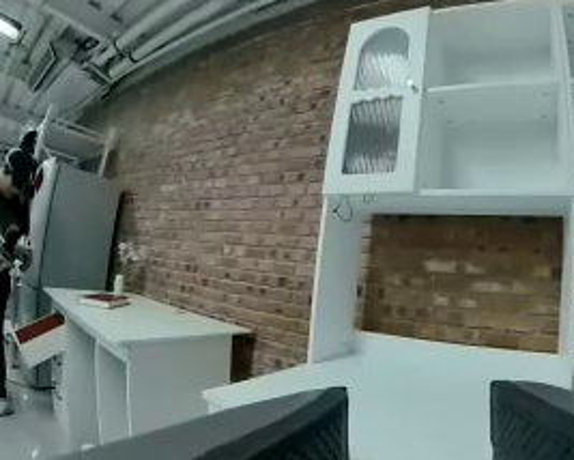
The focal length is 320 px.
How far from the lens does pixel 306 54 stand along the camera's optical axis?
5.238ft

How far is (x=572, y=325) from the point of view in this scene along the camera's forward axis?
1.613 feet

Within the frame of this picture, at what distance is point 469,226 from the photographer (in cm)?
94.2

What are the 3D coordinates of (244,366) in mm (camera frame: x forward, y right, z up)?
(1471, -217, -609)

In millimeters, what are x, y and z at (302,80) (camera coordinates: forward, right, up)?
(1568, 42, 738)

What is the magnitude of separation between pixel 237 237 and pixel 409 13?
3.929 ft

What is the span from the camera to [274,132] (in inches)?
63.13

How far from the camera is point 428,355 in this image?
2.935ft

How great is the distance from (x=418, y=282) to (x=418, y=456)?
0.70m

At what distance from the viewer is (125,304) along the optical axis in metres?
1.67

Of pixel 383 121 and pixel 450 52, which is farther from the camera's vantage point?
pixel 450 52

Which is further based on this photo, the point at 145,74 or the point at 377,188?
the point at 145,74

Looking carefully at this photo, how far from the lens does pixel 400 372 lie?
0.82 metres

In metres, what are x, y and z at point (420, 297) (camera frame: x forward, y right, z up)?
(1.013, 0.436, -0.234)

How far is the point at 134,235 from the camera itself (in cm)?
227.6

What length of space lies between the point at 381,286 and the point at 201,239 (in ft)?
3.45

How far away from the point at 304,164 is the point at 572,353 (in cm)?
123.2

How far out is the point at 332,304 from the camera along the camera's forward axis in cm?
98.4

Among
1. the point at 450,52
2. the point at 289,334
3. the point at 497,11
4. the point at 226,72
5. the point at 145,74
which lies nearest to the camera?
the point at 497,11

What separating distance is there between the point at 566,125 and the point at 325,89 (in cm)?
109.8

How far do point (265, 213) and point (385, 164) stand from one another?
0.78 m

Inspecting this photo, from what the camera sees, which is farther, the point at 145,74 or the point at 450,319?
the point at 145,74

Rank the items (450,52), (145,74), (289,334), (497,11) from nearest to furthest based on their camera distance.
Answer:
1. (497,11)
2. (450,52)
3. (289,334)
4. (145,74)
